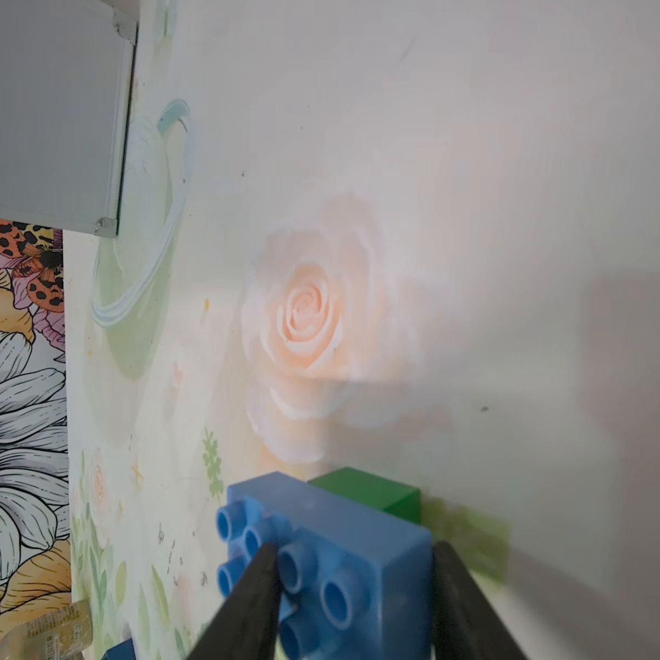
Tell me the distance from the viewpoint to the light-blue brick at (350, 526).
0.10 m
